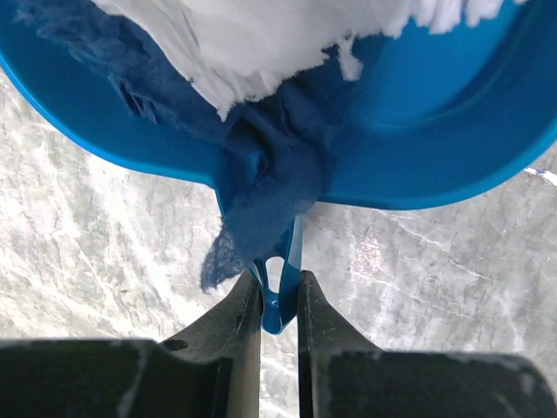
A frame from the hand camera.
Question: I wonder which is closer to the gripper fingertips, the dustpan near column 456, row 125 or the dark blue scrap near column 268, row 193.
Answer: The dark blue scrap.

